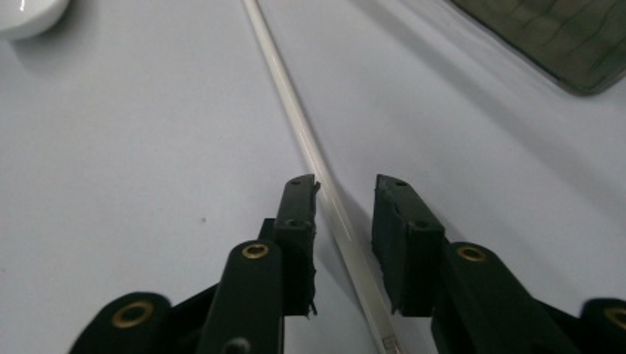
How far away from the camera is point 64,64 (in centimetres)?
15.1

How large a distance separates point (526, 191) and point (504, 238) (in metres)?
0.020

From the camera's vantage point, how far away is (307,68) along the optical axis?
13.9 cm

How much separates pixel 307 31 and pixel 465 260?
12.0 cm

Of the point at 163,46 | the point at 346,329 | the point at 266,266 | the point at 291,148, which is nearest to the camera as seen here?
the point at 266,266

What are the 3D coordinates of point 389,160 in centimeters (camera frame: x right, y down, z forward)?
(2.9, -0.6, 12.4)

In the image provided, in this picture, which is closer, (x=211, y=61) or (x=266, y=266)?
(x=266, y=266)

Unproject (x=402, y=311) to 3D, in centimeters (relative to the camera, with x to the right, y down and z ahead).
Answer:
(2.1, 3.1, 7.4)

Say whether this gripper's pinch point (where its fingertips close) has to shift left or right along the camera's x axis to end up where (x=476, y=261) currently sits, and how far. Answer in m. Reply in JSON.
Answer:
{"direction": "right", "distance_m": 0.024}

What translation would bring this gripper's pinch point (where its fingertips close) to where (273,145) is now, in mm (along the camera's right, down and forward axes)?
(-24, -19, 17)

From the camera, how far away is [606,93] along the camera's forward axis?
125mm

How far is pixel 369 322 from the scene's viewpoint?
0.106m

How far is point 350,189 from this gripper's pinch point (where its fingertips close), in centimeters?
1.1

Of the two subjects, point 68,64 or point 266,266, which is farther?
point 68,64

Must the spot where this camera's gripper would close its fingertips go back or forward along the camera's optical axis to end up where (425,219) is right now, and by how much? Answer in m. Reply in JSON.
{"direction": "back", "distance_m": 0.040}

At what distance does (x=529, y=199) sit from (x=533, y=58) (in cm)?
6.0

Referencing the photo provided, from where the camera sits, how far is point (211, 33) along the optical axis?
15.0 cm

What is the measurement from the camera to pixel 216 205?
123mm

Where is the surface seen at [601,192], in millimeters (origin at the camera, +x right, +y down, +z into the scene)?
(103, 6, 114)

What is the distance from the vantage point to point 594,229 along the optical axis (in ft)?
0.362

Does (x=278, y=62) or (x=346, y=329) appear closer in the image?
(x=346, y=329)

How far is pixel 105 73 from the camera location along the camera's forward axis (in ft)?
0.484

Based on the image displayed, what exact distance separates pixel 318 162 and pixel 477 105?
0.223 ft

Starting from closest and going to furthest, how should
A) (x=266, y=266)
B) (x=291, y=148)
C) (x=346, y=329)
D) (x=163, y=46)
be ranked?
(x=266, y=266) → (x=346, y=329) → (x=291, y=148) → (x=163, y=46)

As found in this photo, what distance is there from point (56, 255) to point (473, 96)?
175 millimetres

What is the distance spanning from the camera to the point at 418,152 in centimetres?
12.3
